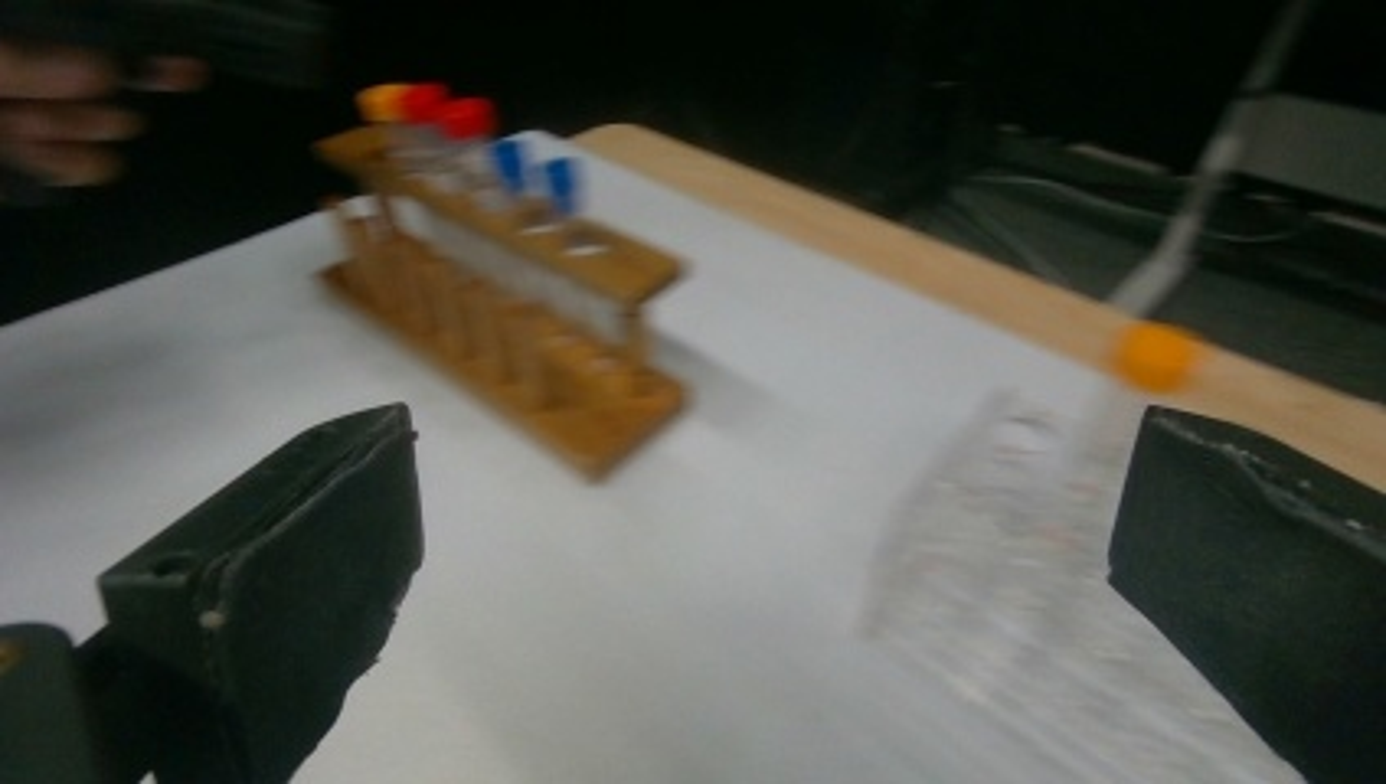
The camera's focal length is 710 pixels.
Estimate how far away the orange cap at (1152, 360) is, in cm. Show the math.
Actual span ≈ 1.9 cm
Endpoints: (1139, 387), (1169, 328)
Span in the image = √((1169 − 1139)² + (387 − 328)²) = 66 px
Depth = focal length × actual span / span in the image = 710 × 1.9 / 66 = 20.4 cm
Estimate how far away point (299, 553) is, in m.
0.064
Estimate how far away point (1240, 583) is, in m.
0.071
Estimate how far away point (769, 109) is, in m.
1.551
